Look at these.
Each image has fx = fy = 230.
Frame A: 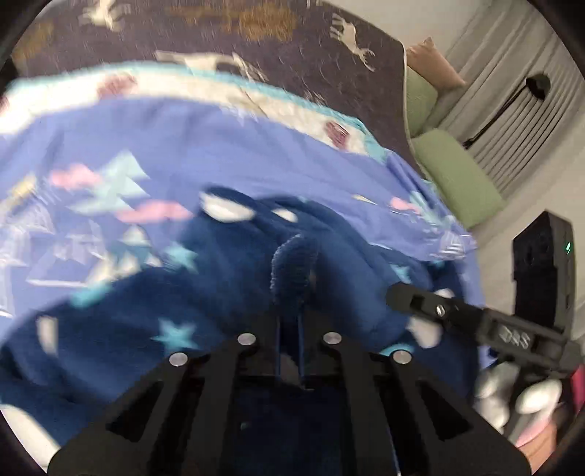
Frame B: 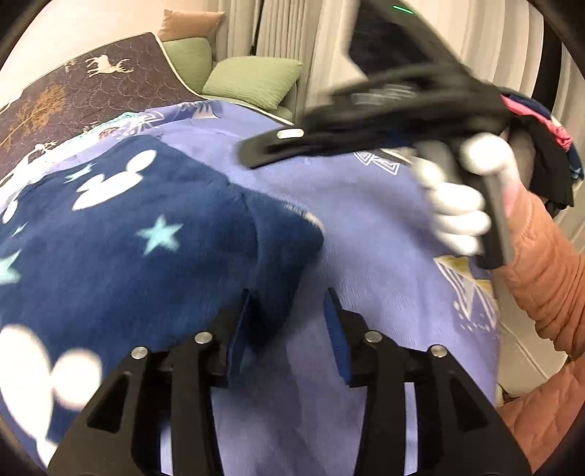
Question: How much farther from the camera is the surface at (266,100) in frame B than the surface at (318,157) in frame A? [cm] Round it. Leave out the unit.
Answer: 43

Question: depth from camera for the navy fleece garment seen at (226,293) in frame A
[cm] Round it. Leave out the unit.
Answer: 13

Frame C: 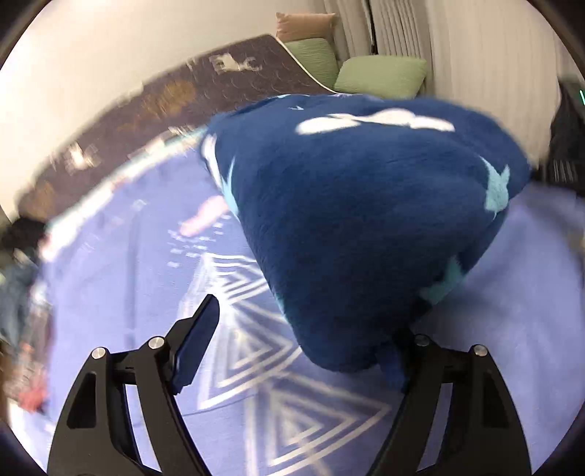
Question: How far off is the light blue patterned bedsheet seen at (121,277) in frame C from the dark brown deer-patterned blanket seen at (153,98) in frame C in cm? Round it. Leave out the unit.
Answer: 110

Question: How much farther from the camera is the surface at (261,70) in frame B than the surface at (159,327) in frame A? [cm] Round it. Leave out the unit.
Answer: 74

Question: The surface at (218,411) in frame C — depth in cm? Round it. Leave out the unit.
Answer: 9

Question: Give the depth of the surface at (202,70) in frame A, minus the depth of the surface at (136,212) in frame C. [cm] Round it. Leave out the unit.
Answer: 8

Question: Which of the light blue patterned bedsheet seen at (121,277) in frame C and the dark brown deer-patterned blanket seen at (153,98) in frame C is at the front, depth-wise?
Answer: light blue patterned bedsheet

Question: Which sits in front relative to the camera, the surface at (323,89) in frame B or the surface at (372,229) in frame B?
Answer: surface at (372,229) in frame B

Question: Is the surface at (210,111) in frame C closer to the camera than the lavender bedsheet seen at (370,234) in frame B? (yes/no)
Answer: No

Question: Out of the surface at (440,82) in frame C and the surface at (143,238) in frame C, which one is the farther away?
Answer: surface at (440,82) in frame C

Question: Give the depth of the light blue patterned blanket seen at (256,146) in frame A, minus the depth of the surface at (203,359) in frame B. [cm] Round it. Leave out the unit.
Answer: 31

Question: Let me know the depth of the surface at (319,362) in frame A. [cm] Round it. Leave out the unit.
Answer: 7

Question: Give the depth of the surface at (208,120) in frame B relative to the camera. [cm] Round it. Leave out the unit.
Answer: 43

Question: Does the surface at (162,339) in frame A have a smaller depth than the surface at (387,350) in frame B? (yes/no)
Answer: No

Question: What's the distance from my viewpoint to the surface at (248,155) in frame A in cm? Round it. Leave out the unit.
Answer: 36

